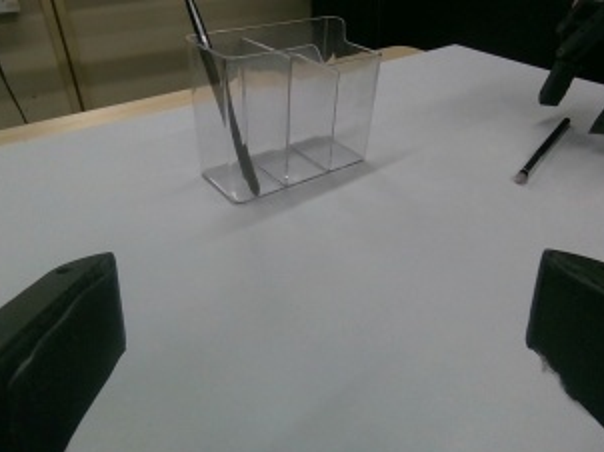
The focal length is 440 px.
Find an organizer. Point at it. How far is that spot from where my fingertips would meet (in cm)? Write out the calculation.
Where the fingertips would meet: at (319, 268), depth ≈ 11.4 cm
Organizer: at (283, 79), depth ≈ 26.9 cm
Ahead = object depth − fingertip depth = 26.9 − 11.4 = 15.5 cm
Right of the fingertips ≈ -1.0 cm
Down from the fingertips ≈ -10.8 cm
Distance = √(ahead² + right² + down²) = √(15.5² + (-1.0)² + (-10.8)²) = 18.9 cm
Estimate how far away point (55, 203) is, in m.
0.306
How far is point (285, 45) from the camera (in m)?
0.321
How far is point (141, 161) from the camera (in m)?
0.356
